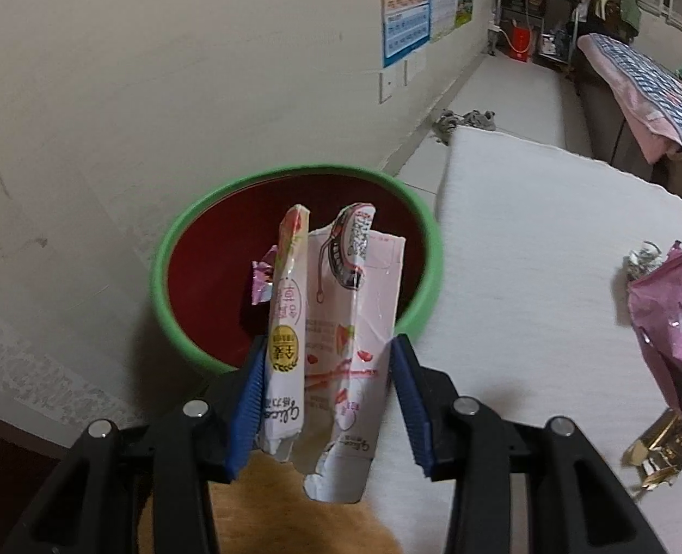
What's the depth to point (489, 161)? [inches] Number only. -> 14.5
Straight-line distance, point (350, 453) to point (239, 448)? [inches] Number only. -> 1.7
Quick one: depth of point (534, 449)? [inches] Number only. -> 2.6
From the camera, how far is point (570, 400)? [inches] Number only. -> 7.8
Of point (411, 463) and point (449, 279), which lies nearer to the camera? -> point (411, 463)
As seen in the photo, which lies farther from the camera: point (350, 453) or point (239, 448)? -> point (350, 453)
